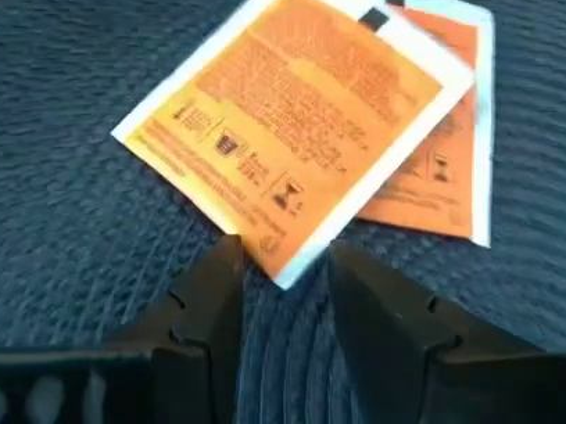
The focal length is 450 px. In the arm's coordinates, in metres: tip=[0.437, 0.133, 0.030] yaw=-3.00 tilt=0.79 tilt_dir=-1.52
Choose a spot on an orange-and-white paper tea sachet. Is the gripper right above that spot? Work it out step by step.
Orange-and-white paper tea sachet: pixel (304, 100)
Where the gripper would land: (290, 260)
Error right in the picture ≈ 0.003 m
Error up in the picture ≈ 0.042 m
Picture right, in the arm's axes = (cos(yaw), sin(yaw)) = (cos(-3.00), sin(-3.00)) = (-0.990, -0.141)
Picture up, in the arm's axes = (-sin(yaw), cos(yaw)) = (0.141, -0.990)
Move = error right × picture right + error up × picture up = 0.003 × (-0.990, -0.141) + 0.042 × (0.141, -0.990) = (0.003, -0.042) m
New position = tip + move = (0.437, 0.133) + (0.003, -0.042) = (0.440, 0.091) m
Length of the move = √(0.003² + (-0.042)²) = 0.042 m
Lined up (within 0.02 m)? 0.042 ≥ 0.02, so no
